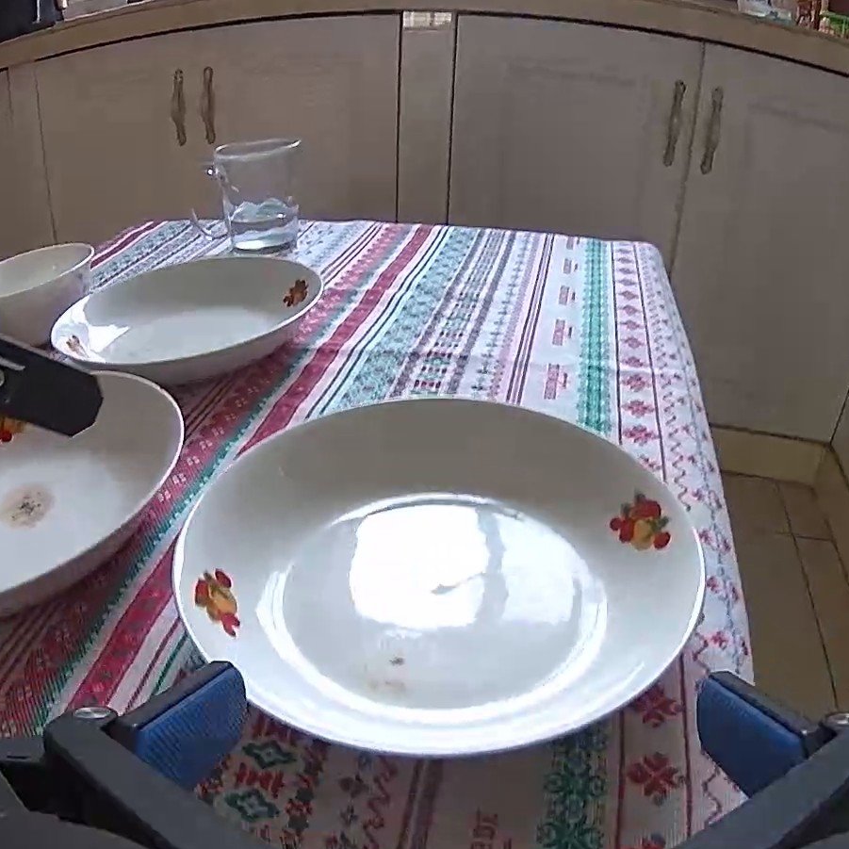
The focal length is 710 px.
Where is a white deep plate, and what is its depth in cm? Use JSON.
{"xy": [411, 577], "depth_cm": 26.2}
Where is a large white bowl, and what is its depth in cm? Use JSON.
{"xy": [191, 321], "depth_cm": 45.5}
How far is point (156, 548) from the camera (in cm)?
27.2
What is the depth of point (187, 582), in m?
0.216
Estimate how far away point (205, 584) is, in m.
0.226
